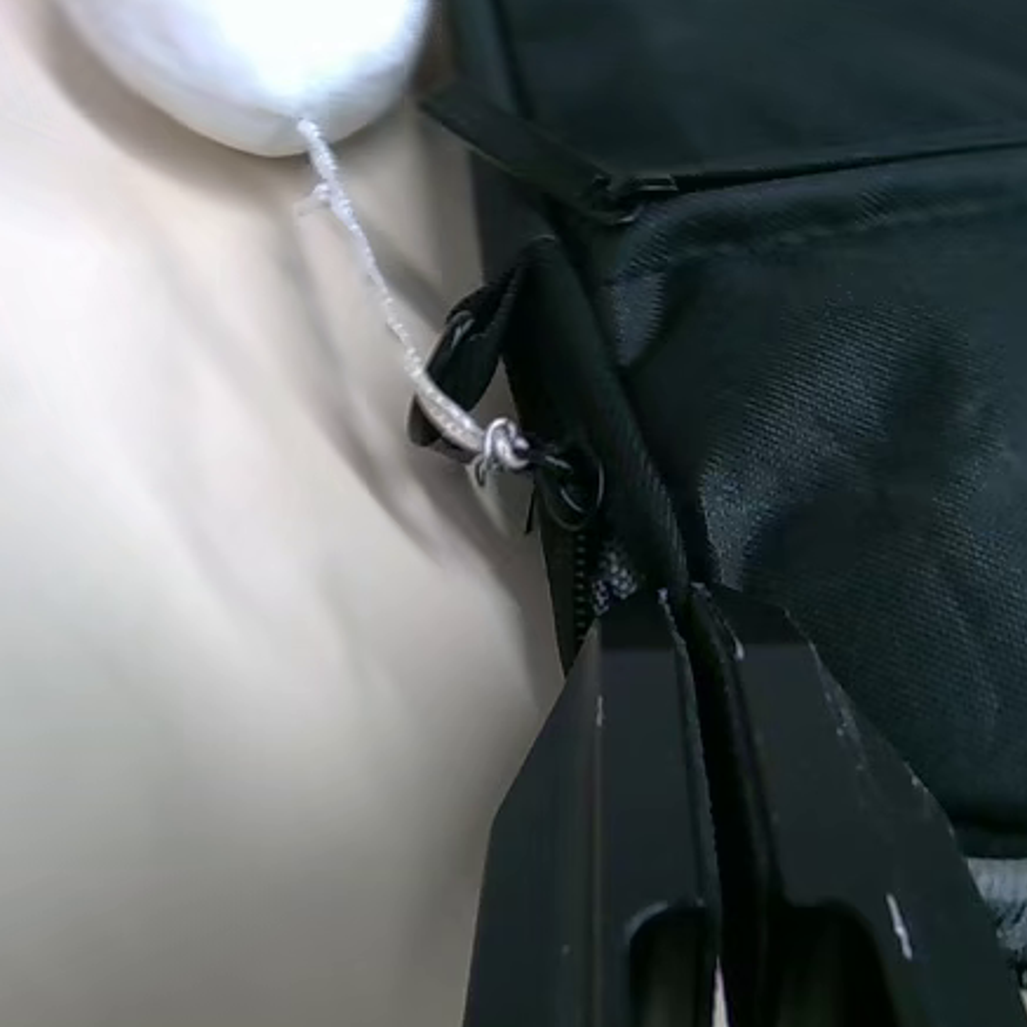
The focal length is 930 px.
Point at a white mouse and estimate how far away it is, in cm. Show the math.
Pixel: (245, 50)
Edge pixels: (104, 61), (414, 61)
Size in pixels = 414 - 104 = 310 px
True size ≈ 4.7 cm
Distance = focal length · true size / size in pixels = 930 · 4.7 / 310 = 14.1 cm
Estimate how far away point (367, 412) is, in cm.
13.1
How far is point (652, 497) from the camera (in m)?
0.098
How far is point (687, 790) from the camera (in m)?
0.064
